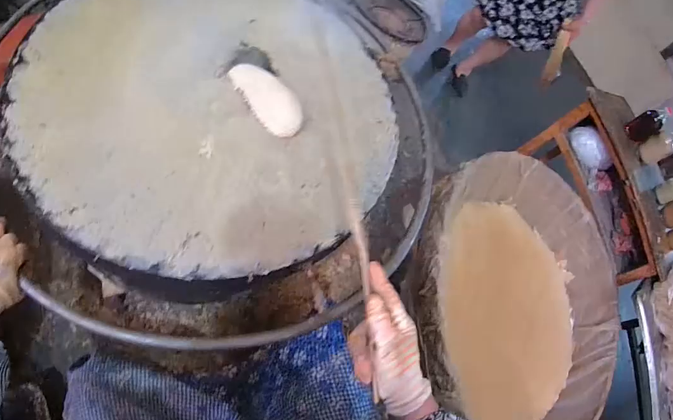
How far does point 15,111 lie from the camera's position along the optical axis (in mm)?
395

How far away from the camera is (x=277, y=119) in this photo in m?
0.55

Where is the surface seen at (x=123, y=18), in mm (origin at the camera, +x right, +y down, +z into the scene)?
(-325, -325, 510)

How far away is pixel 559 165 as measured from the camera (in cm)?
147.2

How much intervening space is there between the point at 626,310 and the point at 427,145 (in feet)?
3.00

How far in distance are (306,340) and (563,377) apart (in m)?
0.83

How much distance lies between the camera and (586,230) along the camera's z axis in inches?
40.67

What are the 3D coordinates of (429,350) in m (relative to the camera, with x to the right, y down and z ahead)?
(0.178, 0.251, 0.670)

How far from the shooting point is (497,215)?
972 mm

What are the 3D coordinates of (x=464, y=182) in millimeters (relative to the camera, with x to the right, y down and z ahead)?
(270, -60, 793)

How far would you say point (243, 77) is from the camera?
548 millimetres

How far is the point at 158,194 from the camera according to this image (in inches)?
17.52

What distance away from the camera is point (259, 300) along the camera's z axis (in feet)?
3.09

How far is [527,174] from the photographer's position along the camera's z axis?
0.95 meters
